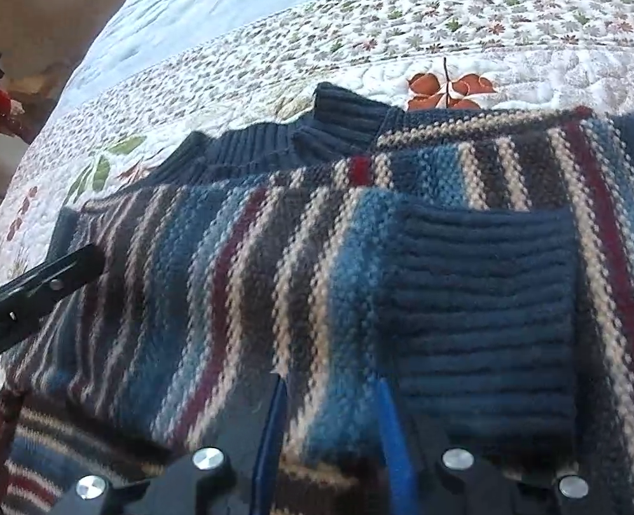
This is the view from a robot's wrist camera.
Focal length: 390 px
### Tell which is farther away: the knitted sweater near [214, 281] or the surface at [283, 148].
The surface at [283, 148].

### I want to know how far the surface at [265, 30] is from the camera.
Roughly 0.385 m.

### closer to camera: the surface at [389, 377] or the surface at [308, 103]?
The surface at [389, 377].

### Say how much deeper the surface at [220, 123] sits than the surface at [619, 388].
Roughly 0.226 m.

### Could you estimate how far the surface at [461, 228] is from the camera?
Roughly 0.143 m.

